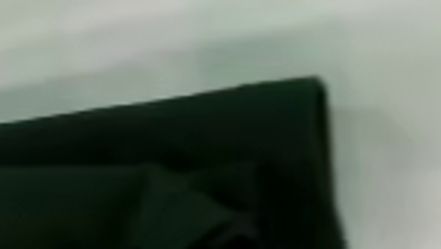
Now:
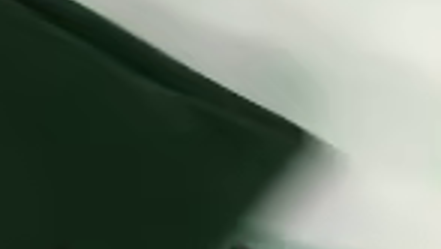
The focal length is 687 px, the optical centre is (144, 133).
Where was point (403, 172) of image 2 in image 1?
out of view
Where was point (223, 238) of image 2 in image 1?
out of view
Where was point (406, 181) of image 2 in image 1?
out of view
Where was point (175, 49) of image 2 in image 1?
out of view
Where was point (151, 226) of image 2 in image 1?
out of view
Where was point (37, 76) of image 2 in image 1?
out of view
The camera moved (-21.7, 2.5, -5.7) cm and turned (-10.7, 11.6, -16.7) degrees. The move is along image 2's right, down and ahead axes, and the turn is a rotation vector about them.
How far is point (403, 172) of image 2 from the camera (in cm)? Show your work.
Match in image 1: out of view, so can't triangulate
Depth by eye ≈ 28.7 cm
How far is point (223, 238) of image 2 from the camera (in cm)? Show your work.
Match in image 1: out of view, so can't triangulate
Depth by eye ≈ 31.2 cm
